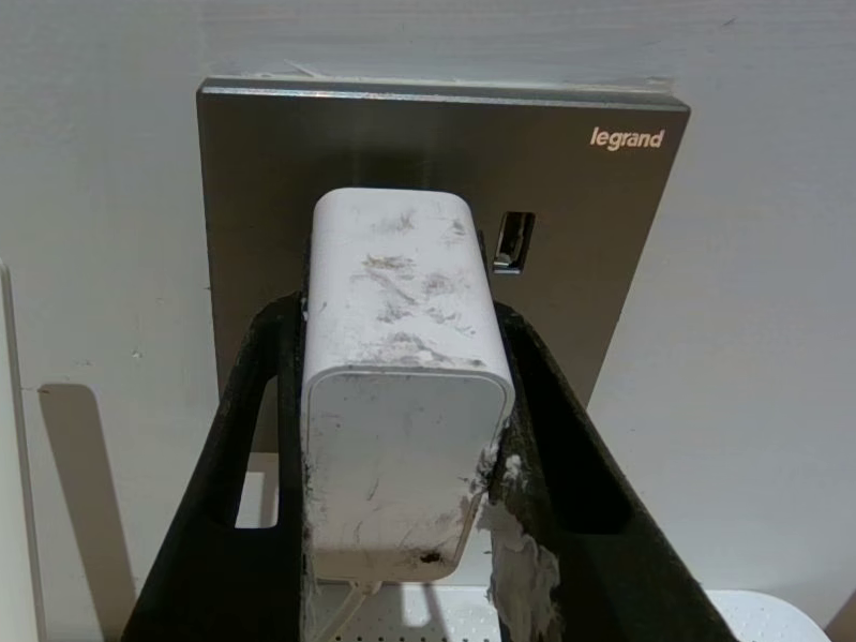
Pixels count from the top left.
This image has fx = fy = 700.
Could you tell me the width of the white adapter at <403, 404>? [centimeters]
3.0 cm
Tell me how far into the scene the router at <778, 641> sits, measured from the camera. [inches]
8.1 in
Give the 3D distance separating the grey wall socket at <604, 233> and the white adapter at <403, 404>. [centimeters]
6.7 cm
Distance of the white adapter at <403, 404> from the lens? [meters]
0.100 m
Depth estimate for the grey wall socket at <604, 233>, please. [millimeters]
139 mm
